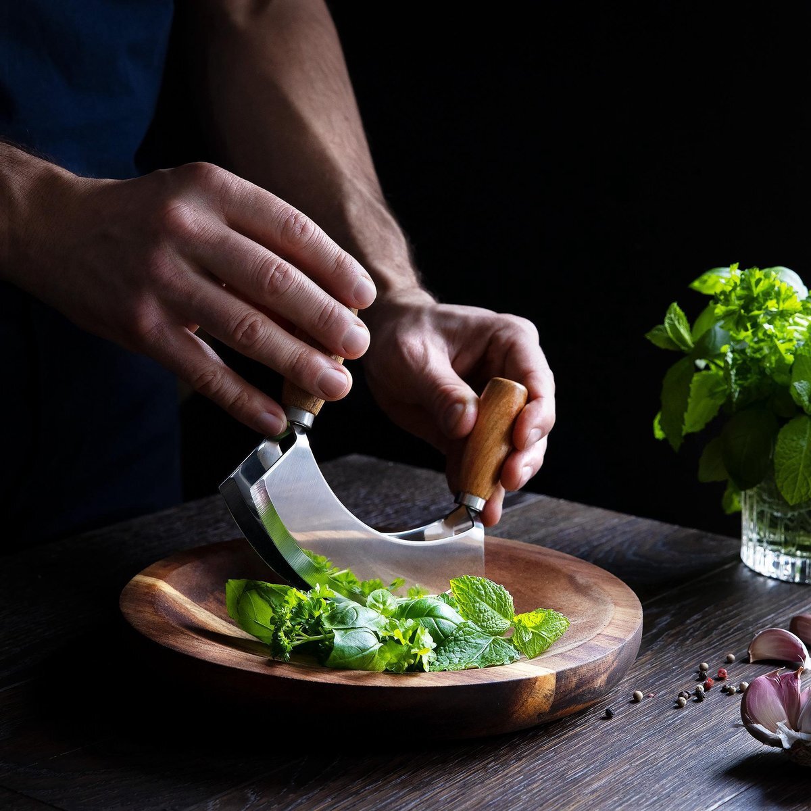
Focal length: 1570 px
Estimate which is larger: the pile of green herb at [390, 624] or the acacia wood board at [367, 695]. acacia wood board
Q: distance between the knife handle at [490, 440] and the acacia wood board at [367, 695] (cm)? Leave out the unit. 24
Determine the length of the knife handle at [490, 440]. I need it in cm. Leave out the unit. 7
Tell me if the knife handle at [490, 440] is wider than 1 centimetre. Yes.
